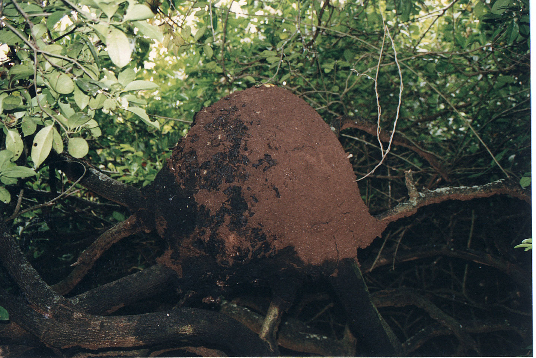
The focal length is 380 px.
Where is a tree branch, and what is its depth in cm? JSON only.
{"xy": [450, 195], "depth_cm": 85.7}
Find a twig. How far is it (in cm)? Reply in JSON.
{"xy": [47, 202], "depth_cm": 84.5}
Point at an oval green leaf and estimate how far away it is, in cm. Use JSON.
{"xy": [42, 145], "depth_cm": 54.4}
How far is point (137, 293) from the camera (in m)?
0.782
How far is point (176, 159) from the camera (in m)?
0.739
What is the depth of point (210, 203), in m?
0.703
